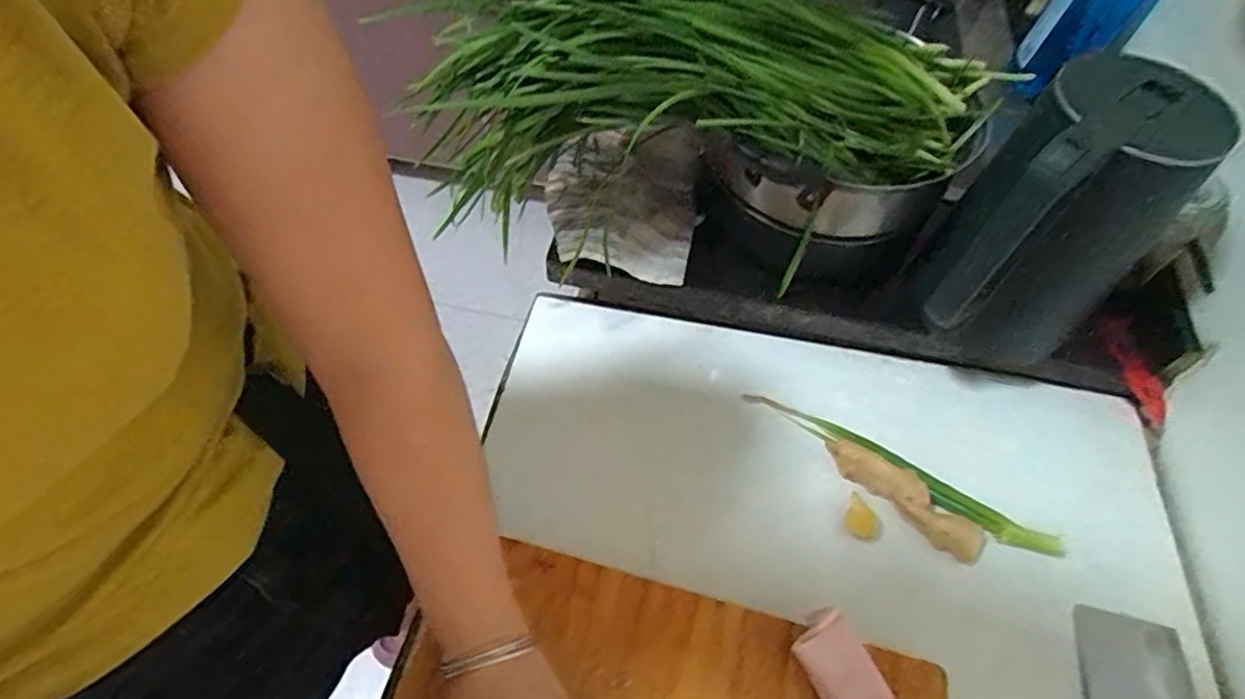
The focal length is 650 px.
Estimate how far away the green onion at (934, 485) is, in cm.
57.4
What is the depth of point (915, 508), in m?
0.544
